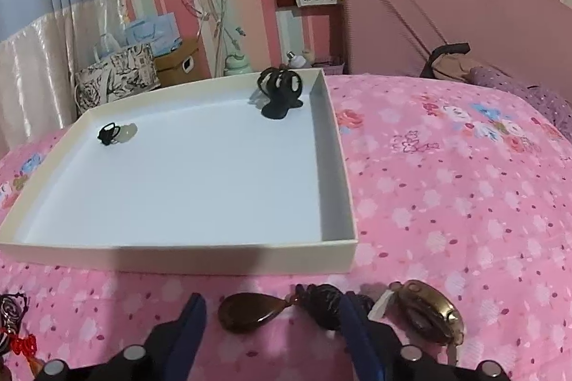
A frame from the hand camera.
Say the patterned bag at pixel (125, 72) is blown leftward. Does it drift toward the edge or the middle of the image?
The edge.
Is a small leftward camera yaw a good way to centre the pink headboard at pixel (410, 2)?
No.
